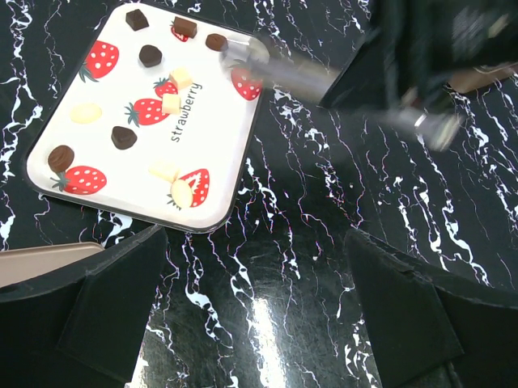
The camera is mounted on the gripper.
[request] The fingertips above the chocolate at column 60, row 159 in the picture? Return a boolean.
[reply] False
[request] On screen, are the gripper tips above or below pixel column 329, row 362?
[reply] Above
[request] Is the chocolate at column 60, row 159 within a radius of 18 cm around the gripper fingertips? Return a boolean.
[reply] False
